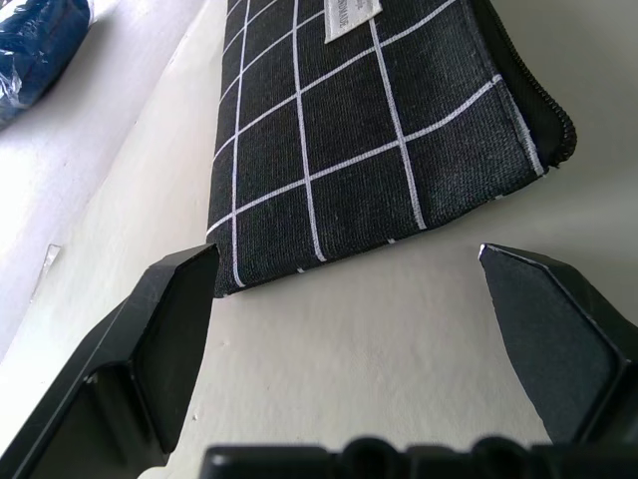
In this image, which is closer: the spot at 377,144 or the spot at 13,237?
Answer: The spot at 377,144.
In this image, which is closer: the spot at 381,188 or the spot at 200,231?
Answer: The spot at 381,188.
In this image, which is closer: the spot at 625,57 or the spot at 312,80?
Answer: The spot at 625,57.
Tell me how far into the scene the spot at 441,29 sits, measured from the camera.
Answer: 12.4 cm.
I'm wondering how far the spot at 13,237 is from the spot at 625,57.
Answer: 36.7 cm.
